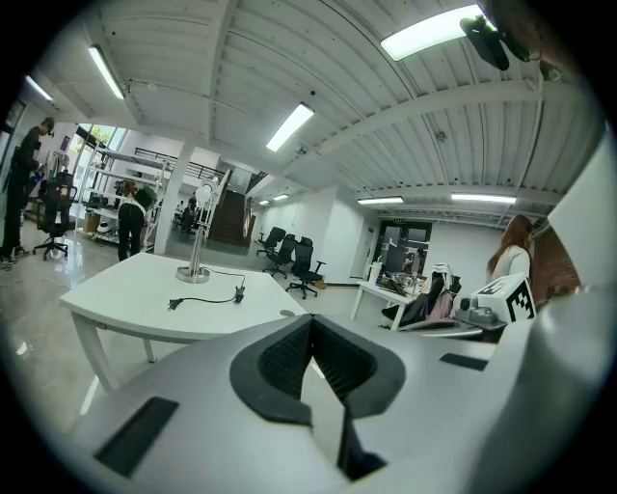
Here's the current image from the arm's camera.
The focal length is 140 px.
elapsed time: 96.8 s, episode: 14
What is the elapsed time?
96.8 s
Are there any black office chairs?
Yes, there are several black office chairs.
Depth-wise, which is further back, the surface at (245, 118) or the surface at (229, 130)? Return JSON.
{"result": "surface at (229, 130)"}
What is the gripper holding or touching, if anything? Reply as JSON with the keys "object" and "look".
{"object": "unidentified", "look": "thin, flat, pale piece between the dark jaws"}
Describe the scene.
This is a fisheye view of a bright, white indoor workspace with a ribbed ceiling and long light fixtures. White tables, black office chairs and metal shelves stand around the room, and a few people are in the background. A dark gripper is in the foreground.
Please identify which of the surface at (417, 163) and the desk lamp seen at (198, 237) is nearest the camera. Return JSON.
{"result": "desk lamp seen at (198, 237)"}
